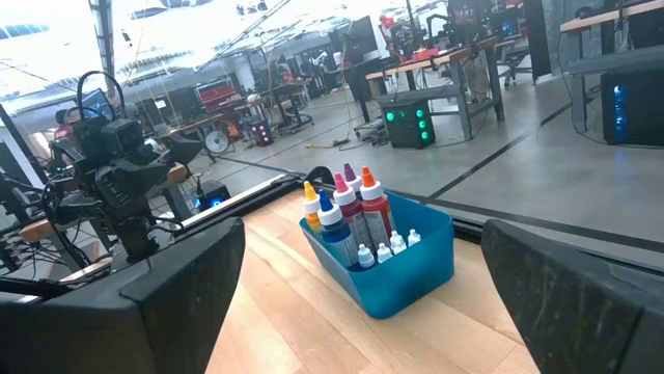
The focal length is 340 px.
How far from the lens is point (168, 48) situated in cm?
389.6

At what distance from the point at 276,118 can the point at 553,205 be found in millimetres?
3410

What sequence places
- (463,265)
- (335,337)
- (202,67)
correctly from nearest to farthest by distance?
(335,337)
(463,265)
(202,67)

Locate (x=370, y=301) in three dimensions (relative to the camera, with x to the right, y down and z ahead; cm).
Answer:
(3.9, 11.2, 33.4)

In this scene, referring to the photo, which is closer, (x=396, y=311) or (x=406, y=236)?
(x=396, y=311)

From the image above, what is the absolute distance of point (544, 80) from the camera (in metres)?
3.766

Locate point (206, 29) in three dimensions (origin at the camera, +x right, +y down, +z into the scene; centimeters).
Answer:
(-148.6, -188.4, 398.0)

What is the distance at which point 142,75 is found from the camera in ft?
12.688

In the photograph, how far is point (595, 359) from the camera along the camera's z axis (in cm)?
6.7

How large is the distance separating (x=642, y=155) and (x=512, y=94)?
2271 mm

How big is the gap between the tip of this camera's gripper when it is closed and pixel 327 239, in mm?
280

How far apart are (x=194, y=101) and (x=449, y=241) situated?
4.304m

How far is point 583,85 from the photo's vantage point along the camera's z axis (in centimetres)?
251.0

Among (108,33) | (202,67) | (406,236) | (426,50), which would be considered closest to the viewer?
(406,236)

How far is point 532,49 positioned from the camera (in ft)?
11.084

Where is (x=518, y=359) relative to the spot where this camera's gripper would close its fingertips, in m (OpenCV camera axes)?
(0.133, 0.113, 0.148)

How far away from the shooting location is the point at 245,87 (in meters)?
4.250

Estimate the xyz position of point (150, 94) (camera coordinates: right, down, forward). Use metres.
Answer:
(-2.124, -1.105, 3.927)

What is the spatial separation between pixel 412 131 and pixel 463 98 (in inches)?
21.24

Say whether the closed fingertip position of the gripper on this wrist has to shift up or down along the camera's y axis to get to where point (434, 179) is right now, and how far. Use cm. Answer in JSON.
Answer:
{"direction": "up", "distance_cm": 8.6}

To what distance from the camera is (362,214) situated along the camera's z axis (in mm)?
393

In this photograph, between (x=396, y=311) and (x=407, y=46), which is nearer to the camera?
(x=396, y=311)

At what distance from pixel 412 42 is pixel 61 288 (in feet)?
10.611

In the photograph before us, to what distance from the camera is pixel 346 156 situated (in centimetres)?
374.1

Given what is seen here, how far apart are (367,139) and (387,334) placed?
147.76 inches

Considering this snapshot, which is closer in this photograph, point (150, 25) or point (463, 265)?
point (463, 265)

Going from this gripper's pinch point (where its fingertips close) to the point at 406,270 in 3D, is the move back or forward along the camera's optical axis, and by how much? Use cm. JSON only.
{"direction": "forward", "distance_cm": 22.4}
